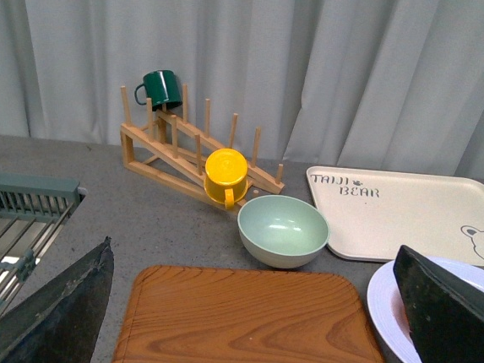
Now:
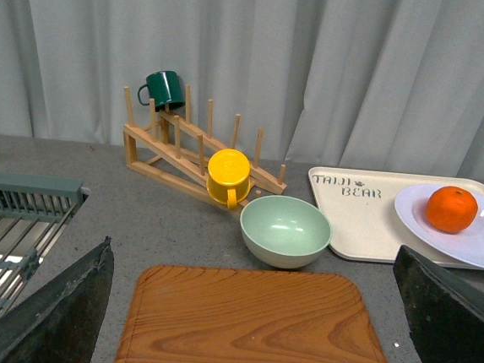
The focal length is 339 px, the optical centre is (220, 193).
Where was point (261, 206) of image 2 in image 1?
[259, 206]
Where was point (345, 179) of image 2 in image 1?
[343, 178]
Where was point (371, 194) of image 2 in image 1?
[369, 193]
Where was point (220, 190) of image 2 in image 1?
[218, 190]
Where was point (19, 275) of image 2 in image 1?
[15, 276]
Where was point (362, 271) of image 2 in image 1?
[360, 270]
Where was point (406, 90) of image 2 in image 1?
[404, 89]
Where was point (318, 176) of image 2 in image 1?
[316, 176]
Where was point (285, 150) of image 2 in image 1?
[282, 149]
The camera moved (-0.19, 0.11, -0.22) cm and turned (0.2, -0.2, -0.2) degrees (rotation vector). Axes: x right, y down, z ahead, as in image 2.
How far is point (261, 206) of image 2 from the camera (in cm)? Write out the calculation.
Same point in image 1: (259, 206)
Lens distortion: small
Without the rotation = (259, 206) rotated by (-0.2, 0.2, 0.2) degrees = (260, 207)
Parallax in x = 260 - 261 = -1 px, too small to triangulate
Depth by eye ≈ 54.6 cm
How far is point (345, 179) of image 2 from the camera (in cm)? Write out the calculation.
Same point in image 1: (343, 178)
Lens distortion: small
Without the rotation = (343, 178) rotated by (-0.2, 0.2, 0.2) degrees = (344, 180)
Parallax in x = 344 - 345 = -1 px, too small to triangulate
Depth by eye ≈ 73.0 cm
